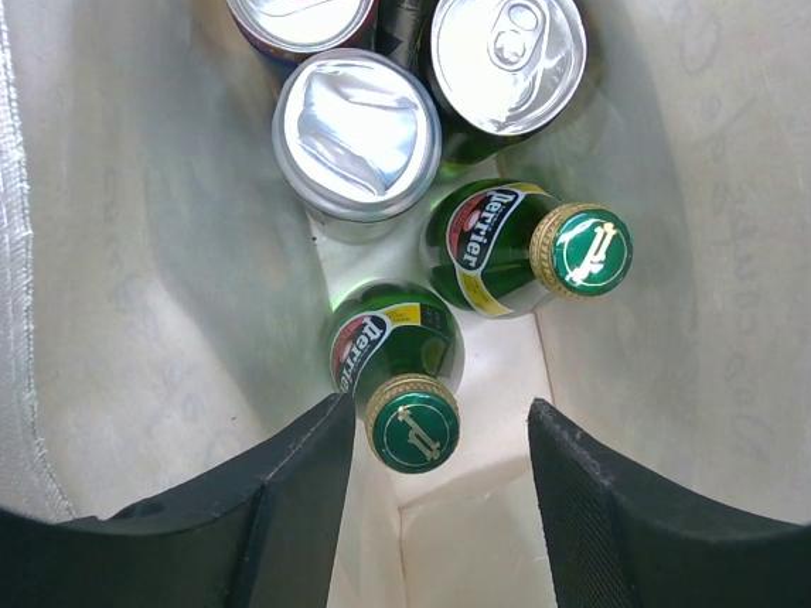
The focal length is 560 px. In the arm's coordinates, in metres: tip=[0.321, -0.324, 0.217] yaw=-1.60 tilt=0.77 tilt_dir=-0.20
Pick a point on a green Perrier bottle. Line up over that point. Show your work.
Green Perrier bottle: pixel (504, 248)
Spot straight below the gripper: (432, 401)
Error right in the picture ≈ 0.033 m
Error up in the picture ≈ 0.045 m
Picture right, in the arm's axes = (cos(yaw), sin(yaw)) = (cos(-1.60), sin(-1.60)) = (-0.029, -1.000)
Picture up, in the arm's axes = (-sin(yaw), cos(yaw)) = (1.000, -0.029)
Move = error right * picture right + error up * picture up = 0.033 * (-0.029, -1.000) + 0.045 * (1.000, -0.029) = (0.044, -0.034) m
Target = tip + move = (0.321, -0.324) + (0.044, -0.034) = (0.365, -0.358) m
Distance to move = sqrt(0.044^2 + (-0.034)^2) = 0.056 m
Lined up already (within 0.02 m)? 0.056 >= 0.02, so no
